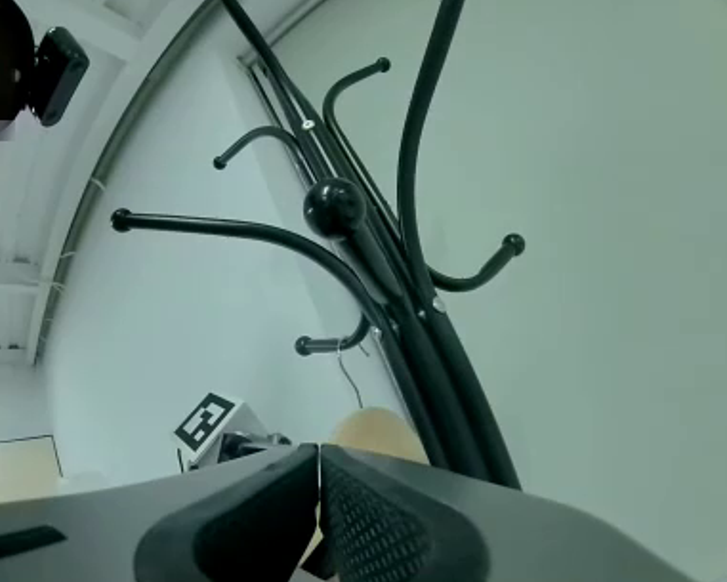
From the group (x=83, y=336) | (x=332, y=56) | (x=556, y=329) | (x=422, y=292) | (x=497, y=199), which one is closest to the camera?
(x=422, y=292)

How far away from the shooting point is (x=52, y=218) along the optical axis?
1.105m

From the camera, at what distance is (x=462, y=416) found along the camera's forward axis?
0.174m

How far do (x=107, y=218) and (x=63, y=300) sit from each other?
1128 millimetres

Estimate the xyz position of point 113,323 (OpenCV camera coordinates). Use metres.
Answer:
(-0.988, 0.123, 0.886)

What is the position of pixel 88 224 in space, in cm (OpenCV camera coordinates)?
(-153.4, -40.8, 117.9)

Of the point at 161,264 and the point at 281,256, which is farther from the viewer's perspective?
the point at 161,264

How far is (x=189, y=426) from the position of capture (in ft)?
0.665

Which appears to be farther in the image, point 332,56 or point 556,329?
point 332,56

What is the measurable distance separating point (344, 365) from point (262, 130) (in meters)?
0.367

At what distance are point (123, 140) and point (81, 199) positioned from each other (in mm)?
446

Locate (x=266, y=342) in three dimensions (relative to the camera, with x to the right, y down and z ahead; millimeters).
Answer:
(-183, 98, 519)

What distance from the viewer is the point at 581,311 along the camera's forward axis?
447 millimetres

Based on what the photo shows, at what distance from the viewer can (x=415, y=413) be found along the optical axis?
0.605 feet

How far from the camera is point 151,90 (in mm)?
925

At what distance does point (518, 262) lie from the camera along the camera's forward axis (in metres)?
0.499

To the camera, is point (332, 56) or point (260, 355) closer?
point (260, 355)

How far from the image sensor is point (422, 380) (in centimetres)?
18.5

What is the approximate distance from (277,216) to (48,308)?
279.7cm

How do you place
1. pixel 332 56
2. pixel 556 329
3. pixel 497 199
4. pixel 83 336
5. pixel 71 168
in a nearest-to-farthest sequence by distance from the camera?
pixel 556 329, pixel 497 199, pixel 332 56, pixel 71 168, pixel 83 336

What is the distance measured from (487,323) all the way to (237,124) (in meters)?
0.715

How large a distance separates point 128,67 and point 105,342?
1.144 meters

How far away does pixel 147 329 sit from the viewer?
743 millimetres
